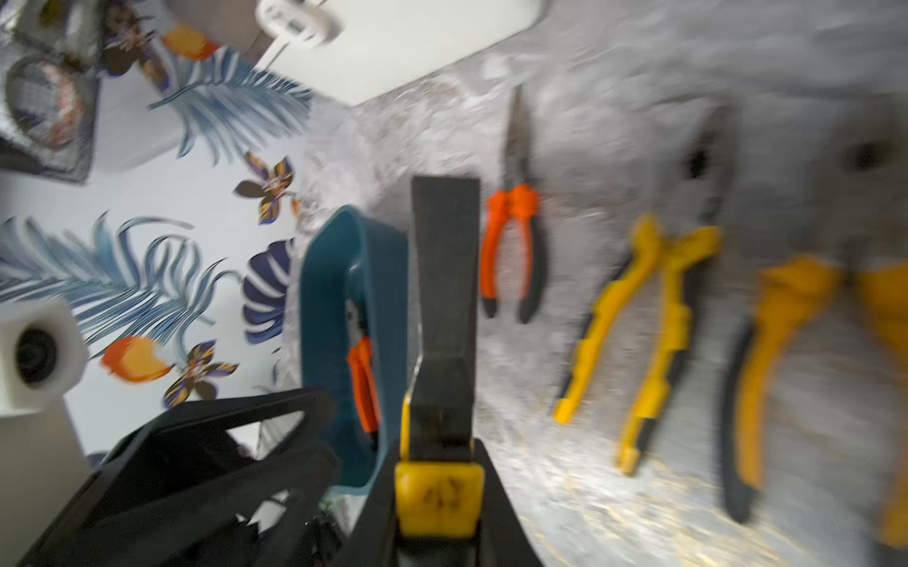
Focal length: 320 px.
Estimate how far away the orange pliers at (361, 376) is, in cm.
37.1
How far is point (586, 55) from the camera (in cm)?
22.0
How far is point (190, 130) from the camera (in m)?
0.544
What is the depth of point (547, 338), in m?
0.221
